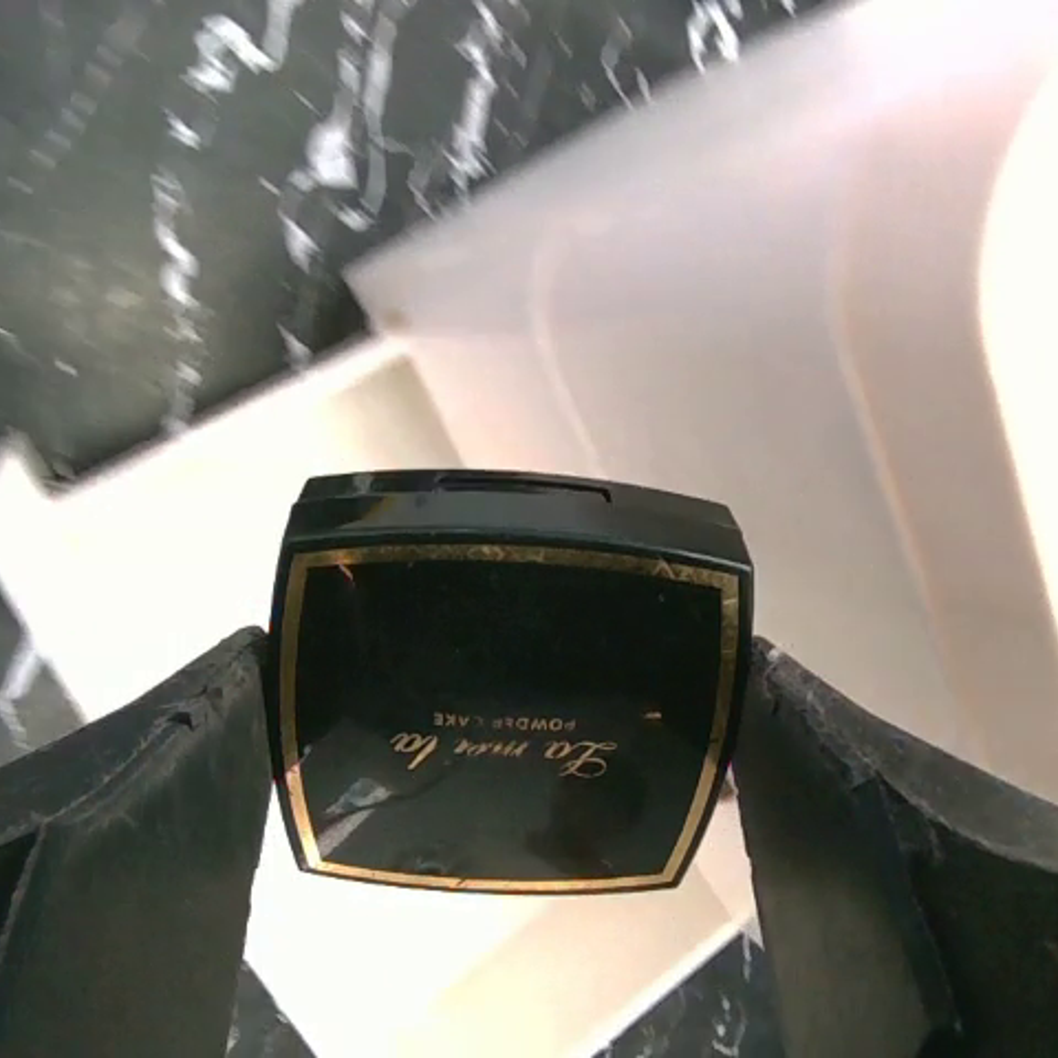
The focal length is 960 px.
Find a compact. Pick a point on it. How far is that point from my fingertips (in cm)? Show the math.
Where the fingertips would meet: pixel (505, 651), depth ~ 14.9 cm
Compact: pixel (514, 607), depth ~ 12.6 cm
Forward = object depth - fingertip depth = 12.6 - 14.9 = -2.3 cm
Right of the fingertips ~ 0.2 cm
Down from the fingertips ~ -0.9 cm
Distance = sqrt(forward**2 + right**2 + down**2) = sqrt((-2.3)**2 + 0.2**2 + (-0.9)**2) = 2.5 cm
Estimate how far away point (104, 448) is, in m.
0.291
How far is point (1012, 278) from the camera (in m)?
0.106
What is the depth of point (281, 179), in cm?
30.1
